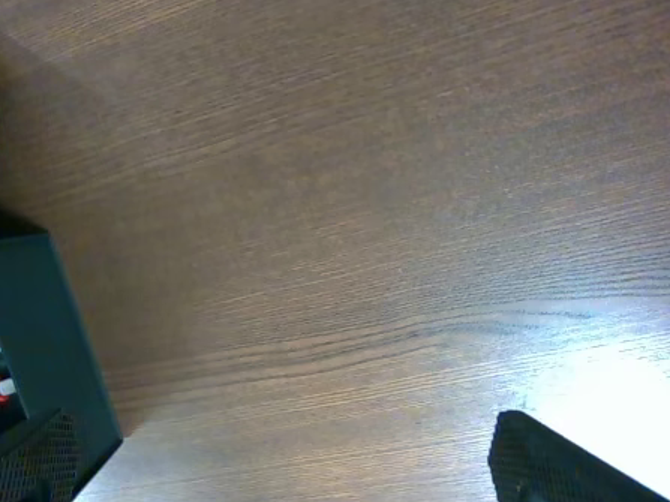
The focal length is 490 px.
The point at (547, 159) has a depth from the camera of 33 centimeters.
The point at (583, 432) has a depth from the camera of 36 centimeters.
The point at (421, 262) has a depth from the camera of 35 centimeters.
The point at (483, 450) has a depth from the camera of 37 centimeters.
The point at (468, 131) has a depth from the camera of 33 centimeters.
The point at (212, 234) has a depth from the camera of 35 centimeters.
